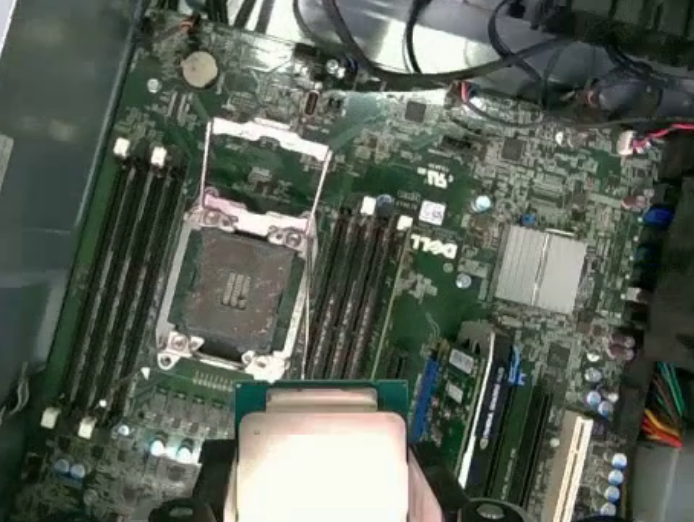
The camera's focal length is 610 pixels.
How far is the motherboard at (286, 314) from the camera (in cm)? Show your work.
True size: about 31.2 cm
Edge pixels: (76, 265), (619, 392)
Apparent size = sqrt((619 - 76)^2 + (392 - 265)^2) = 558 px
Distance from the camera = focal length * true size / apparent size = 610 * 31.2 / 558 = 34.1 cm
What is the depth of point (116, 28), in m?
0.295
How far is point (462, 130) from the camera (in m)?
0.346
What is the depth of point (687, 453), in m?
0.299
